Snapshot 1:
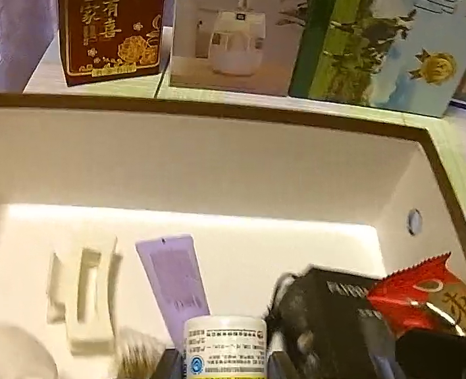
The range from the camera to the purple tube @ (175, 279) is fourteen inches.
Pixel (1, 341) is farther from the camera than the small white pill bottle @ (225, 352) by four inches.
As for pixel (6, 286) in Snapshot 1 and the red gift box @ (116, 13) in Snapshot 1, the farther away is the red gift box @ (116, 13) in Snapshot 1.
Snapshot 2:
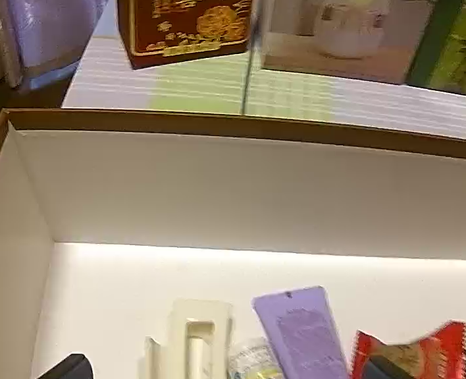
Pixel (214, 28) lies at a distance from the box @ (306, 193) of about eight inches.
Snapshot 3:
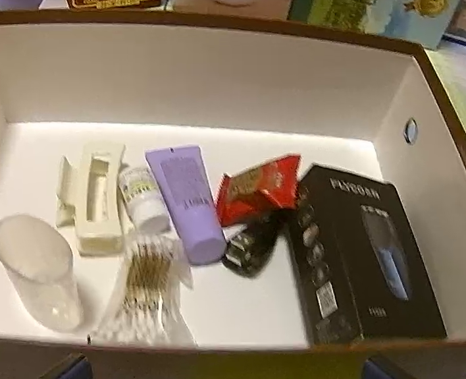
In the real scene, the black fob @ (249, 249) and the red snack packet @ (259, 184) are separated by two inches, point to point.
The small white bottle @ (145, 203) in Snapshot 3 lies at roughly thirteen inches from the camera.
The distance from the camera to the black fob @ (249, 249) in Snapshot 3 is thirteen inches.
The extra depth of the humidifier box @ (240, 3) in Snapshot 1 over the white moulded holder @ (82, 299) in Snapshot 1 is six inches.
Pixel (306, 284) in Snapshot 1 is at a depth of twelve inches.
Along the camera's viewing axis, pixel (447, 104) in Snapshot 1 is twenty-three inches out.
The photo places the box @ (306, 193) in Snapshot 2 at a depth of ten inches.
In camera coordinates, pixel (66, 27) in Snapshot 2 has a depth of fifty-five inches.
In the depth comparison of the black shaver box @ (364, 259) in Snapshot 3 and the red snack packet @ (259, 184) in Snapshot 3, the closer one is the black shaver box.
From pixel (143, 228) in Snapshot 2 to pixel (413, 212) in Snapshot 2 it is six inches.
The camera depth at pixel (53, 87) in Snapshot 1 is twenty inches.
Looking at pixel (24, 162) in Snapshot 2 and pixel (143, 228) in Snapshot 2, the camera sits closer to pixel (24, 162) in Snapshot 2.
